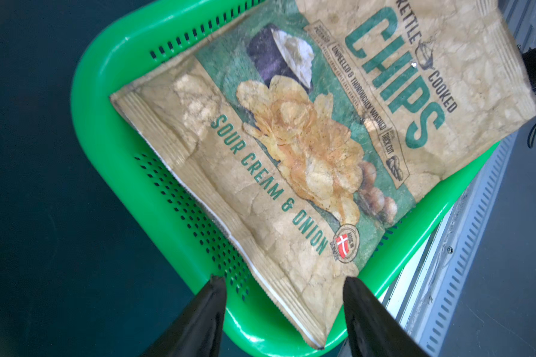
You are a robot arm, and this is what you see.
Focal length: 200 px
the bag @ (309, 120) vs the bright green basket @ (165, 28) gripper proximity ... the bag
